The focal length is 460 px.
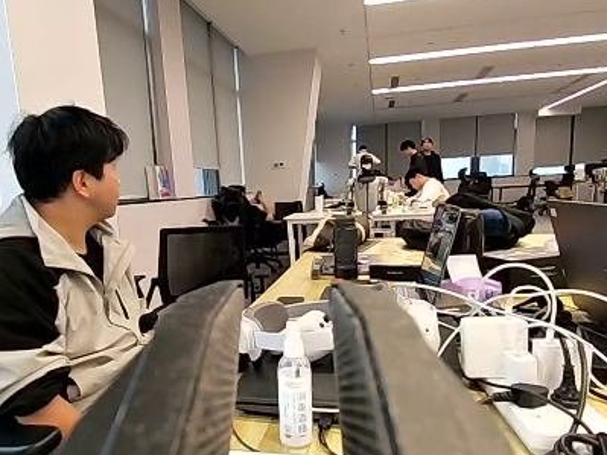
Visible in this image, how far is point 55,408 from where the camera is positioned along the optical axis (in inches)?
31.60

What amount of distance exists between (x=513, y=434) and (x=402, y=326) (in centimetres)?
54.3

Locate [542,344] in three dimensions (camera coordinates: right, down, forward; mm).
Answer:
(295, 145, 567)

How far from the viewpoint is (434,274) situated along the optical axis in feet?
3.560

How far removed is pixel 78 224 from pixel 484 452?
1.041 meters

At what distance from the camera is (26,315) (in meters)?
0.814

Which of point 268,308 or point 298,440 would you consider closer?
point 298,440

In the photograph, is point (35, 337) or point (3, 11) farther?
point (3, 11)

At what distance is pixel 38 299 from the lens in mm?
844

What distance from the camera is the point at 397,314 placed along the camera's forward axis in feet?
0.249

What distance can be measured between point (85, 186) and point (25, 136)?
138 mm

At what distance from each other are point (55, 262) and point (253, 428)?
0.568 metres

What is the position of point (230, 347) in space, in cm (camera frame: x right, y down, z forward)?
(-1.3, 2.1, 7.8)

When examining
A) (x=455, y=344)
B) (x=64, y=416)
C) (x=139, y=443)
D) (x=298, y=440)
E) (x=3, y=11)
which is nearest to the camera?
(x=139, y=443)

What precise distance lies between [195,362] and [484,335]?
2.008 ft

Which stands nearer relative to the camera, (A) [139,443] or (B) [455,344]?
(A) [139,443]

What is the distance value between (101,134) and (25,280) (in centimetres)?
32.5

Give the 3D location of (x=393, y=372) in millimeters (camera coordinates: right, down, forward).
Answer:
(13, 21, 64)

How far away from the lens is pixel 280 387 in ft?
1.654

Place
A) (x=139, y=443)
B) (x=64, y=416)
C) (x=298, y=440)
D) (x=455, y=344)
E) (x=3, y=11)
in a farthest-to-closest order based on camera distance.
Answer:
(x=3, y=11)
(x=64, y=416)
(x=455, y=344)
(x=298, y=440)
(x=139, y=443)

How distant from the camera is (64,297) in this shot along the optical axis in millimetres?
886

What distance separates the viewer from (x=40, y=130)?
903 mm

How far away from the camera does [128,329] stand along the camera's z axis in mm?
1025
